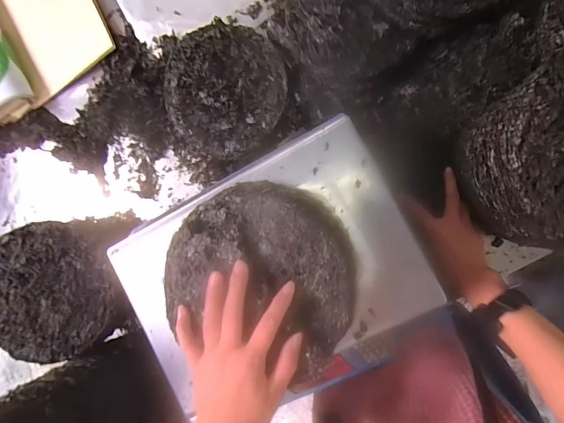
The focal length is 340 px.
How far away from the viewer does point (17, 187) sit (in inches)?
27.25

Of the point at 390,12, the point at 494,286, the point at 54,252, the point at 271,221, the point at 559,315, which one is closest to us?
the point at 271,221

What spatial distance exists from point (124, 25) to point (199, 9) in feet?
0.463

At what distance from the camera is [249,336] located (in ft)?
1.063

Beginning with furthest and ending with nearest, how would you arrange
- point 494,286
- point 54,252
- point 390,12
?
point 54,252, point 390,12, point 494,286

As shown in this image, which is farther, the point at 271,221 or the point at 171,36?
the point at 171,36

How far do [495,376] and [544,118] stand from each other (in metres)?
0.380

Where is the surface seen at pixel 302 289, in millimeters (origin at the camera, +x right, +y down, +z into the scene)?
(22, 79, 345)

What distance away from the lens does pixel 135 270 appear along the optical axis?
436 mm

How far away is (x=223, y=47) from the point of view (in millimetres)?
519

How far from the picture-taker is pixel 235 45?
517mm

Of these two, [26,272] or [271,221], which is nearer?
[271,221]

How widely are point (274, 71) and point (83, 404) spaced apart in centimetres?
48.8

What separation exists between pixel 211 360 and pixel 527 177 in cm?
31.7

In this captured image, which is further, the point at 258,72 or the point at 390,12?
the point at 258,72

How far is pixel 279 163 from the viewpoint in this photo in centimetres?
38.4

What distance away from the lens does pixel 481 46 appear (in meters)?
0.459

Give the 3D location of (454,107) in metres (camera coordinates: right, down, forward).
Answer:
(0.251, -0.152, 0.477)

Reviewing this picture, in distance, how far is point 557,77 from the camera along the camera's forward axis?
0.250 meters

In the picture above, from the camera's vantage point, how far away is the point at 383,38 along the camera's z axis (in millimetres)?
470

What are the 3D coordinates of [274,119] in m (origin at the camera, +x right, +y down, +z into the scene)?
(-0.010, -0.139, 0.522)

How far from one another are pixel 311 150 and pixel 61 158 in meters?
0.510

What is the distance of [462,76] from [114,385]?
2.063ft
